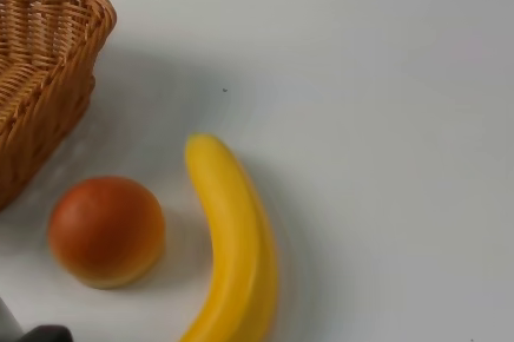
In a left-to-right mirrored copy of this picture, which half holds the fruit near (109,232): right or left?

right

If the camera were centred on the fruit near (109,232) and should pan to centre the banana, which pan direction would be an error, left or right?

left

